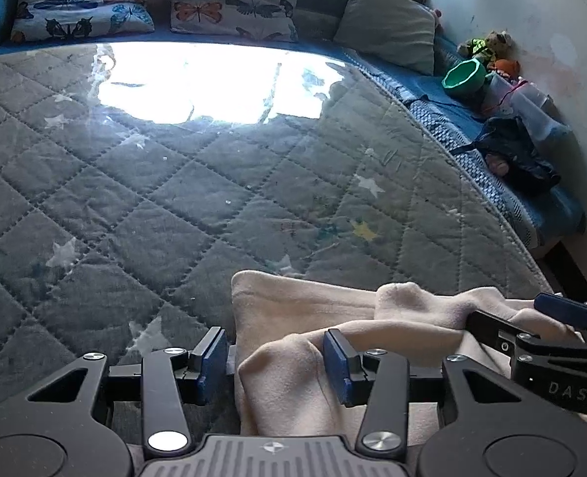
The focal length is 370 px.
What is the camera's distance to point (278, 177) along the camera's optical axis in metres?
0.267

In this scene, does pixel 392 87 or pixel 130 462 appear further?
pixel 392 87

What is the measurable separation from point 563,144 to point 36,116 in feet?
6.728

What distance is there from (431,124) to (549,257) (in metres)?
0.987

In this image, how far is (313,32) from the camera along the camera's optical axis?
1684 mm

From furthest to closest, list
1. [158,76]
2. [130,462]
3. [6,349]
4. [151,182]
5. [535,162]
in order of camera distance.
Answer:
[535,162], [158,76], [151,182], [6,349], [130,462]

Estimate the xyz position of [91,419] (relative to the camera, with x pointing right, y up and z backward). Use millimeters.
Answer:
(-40, -36, -58)

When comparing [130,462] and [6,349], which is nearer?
[130,462]

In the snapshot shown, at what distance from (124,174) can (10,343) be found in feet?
0.434

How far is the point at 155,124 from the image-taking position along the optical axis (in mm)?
268

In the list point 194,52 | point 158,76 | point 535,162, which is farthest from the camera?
point 535,162

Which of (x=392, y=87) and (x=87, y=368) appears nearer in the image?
(x=87, y=368)

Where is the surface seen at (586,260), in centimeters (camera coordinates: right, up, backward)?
(148.2, -10.0, -140.4)

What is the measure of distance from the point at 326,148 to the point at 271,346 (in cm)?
21.1

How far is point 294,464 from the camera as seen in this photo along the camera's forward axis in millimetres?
54

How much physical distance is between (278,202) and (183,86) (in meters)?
0.174

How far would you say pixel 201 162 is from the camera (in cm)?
25.3

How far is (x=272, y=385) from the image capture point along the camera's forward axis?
5.54 inches

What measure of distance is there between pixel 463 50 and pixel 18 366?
2302 mm

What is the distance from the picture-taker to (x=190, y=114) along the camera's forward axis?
29.2 centimetres

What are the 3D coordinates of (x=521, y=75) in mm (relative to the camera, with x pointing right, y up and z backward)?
(1282, 916, -1606)

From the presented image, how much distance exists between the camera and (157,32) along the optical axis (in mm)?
1231

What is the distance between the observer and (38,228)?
0.174 metres
